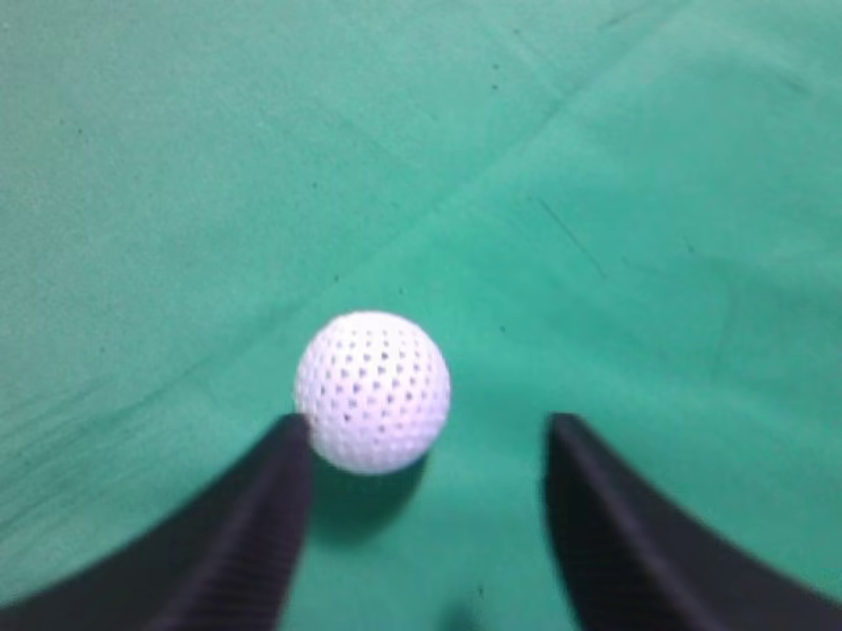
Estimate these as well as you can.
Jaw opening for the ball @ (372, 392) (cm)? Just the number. 3.9
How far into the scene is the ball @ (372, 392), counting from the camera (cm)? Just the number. 15.4
